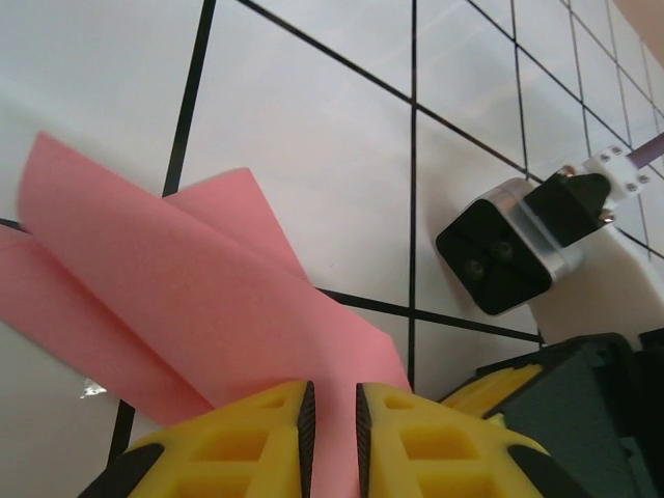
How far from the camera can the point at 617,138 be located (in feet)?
1.213

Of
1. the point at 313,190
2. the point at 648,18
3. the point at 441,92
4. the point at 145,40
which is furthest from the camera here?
the point at 648,18

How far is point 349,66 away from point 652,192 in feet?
1.262

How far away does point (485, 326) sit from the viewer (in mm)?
193

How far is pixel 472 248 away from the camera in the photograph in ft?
0.538

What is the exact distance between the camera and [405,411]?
0.075 m

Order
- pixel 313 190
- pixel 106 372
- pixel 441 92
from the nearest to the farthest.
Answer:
pixel 106 372 < pixel 313 190 < pixel 441 92

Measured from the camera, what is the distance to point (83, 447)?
0.093m

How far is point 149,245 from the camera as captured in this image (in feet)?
0.352

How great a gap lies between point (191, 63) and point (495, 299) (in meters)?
0.140

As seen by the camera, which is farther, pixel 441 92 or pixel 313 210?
pixel 441 92

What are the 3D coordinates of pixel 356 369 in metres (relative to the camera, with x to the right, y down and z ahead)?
(0.009, 0.040, 0.138)

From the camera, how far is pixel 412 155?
0.186m

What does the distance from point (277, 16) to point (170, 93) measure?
0.060 metres

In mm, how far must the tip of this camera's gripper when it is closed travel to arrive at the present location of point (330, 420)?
38

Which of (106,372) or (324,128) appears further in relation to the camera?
(324,128)

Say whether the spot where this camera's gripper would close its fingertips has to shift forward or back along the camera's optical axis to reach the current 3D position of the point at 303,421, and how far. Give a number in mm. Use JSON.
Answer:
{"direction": "back", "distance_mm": 21}

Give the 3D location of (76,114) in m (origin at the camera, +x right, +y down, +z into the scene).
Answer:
(-0.066, -0.036, 0.106)

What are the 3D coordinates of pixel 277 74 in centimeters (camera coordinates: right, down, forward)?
(-1.9, -6.5, 14.9)

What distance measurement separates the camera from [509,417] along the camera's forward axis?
0.318ft

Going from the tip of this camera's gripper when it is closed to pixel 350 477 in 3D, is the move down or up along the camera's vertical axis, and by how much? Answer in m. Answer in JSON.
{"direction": "down", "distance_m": 0.037}

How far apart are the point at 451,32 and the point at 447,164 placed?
0.087m

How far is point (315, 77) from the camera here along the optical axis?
0.527 feet

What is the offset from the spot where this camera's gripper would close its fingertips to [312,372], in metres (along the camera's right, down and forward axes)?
(-0.007, 0.003, 0.033)

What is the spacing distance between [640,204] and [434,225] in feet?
0.991

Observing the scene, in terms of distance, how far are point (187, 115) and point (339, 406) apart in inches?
4.01

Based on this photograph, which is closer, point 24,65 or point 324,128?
point 24,65
